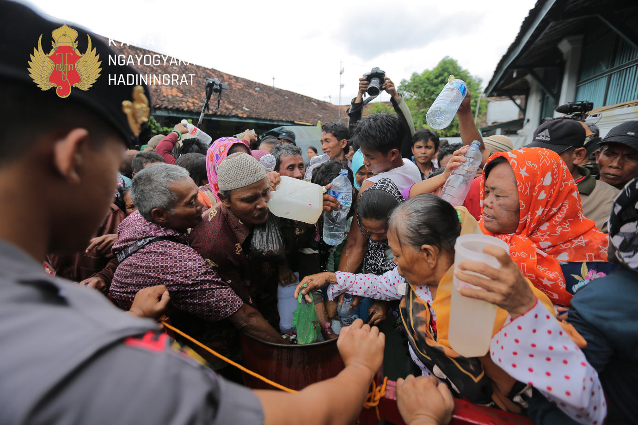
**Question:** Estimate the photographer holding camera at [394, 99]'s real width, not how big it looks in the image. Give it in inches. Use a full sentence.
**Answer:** Measured across, the photographer holding camera at [394, 99] comes to 16 in.

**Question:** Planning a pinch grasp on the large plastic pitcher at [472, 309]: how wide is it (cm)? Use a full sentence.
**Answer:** The true width of the large plastic pitcher at [472, 309] is 11 cm.

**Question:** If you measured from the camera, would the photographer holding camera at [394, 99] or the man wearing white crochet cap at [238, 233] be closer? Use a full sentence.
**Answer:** Comparing the photographer holding camera at [394, 99] and the man wearing white crochet cap at [238, 233], the smaller distance from the camera belongs to the man wearing white crochet cap.

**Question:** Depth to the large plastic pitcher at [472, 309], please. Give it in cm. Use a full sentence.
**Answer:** From where the picture was taken, the large plastic pitcher at [472, 309] is about 83 cm away.

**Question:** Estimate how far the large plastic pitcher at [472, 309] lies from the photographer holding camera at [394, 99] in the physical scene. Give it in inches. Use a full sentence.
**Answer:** In the real scene, the photographer holding camera at [394, 99] and the large plastic pitcher at [472, 309] are separated by 68 in, point to point.

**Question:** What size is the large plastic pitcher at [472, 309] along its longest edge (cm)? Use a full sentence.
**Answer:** The actual length of the large plastic pitcher at [472, 309] is close to 29 cm.

